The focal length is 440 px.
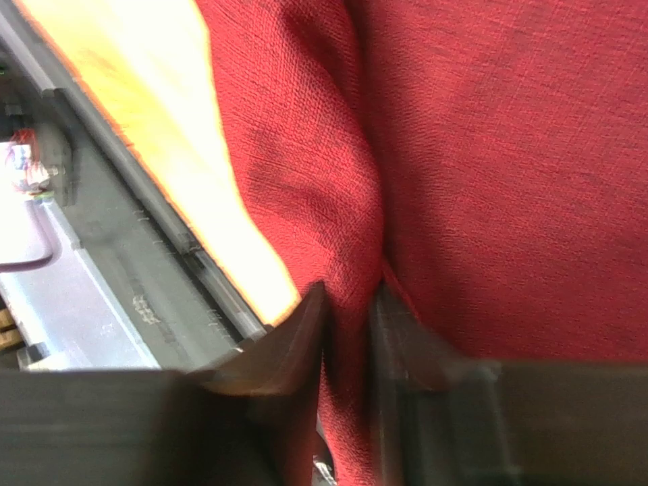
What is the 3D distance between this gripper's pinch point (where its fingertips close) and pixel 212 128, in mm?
112

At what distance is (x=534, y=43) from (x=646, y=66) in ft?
0.082

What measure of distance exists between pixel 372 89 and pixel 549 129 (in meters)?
0.057

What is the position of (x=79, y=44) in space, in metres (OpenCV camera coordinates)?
(-0.159, -0.130, 0.290)

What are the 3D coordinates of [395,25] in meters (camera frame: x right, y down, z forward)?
(0.021, -0.065, 0.127)

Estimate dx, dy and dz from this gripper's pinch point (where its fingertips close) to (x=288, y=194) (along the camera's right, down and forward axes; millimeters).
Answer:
(-20, -33, 1)

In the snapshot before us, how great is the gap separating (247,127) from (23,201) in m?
0.499

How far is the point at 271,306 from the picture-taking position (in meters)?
0.223

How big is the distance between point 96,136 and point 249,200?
0.707 feet

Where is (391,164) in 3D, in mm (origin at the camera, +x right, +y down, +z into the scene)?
(23, -26, 143)

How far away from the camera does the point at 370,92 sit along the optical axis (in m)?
0.140

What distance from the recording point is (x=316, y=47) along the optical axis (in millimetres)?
137

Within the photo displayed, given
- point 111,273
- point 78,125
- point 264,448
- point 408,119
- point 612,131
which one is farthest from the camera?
point 111,273

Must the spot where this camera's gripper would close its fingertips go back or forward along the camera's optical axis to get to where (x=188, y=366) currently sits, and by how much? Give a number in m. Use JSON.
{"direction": "forward", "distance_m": 0.165}

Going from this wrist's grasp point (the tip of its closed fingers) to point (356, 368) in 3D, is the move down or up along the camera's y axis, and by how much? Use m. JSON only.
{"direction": "down", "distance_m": 0.021}

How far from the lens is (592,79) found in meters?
0.096

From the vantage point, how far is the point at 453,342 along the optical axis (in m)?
0.145

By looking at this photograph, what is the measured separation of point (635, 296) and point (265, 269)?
156mm

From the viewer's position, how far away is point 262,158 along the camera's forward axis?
154 millimetres

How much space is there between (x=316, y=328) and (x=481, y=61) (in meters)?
0.084

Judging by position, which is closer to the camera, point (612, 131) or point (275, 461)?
point (275, 461)

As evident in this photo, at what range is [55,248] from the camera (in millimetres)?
472

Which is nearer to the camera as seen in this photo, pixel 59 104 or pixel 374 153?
pixel 374 153

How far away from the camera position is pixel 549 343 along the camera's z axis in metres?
0.121

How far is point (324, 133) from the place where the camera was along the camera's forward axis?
0.455 ft

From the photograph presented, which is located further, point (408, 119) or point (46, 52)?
point (46, 52)

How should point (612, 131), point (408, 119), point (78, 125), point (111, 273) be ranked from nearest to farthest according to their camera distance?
point (612, 131), point (408, 119), point (78, 125), point (111, 273)
